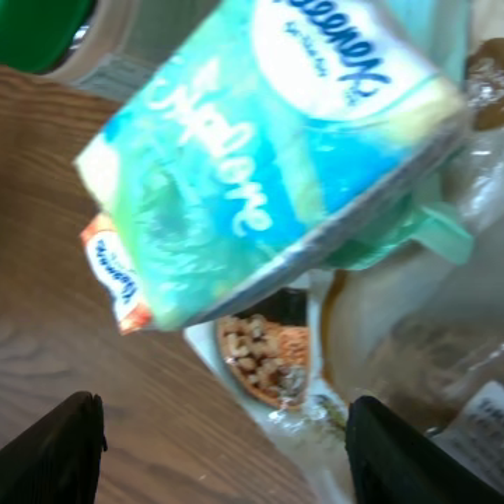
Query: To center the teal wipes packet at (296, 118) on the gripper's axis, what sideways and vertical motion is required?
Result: right: 1.2 centimeters / up: 5.9 centimeters
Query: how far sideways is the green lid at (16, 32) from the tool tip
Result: left: 6.1 centimeters
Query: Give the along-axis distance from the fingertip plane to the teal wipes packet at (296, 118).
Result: about 1.4 centimeters
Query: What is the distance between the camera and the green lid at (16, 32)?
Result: about 12.9 centimeters
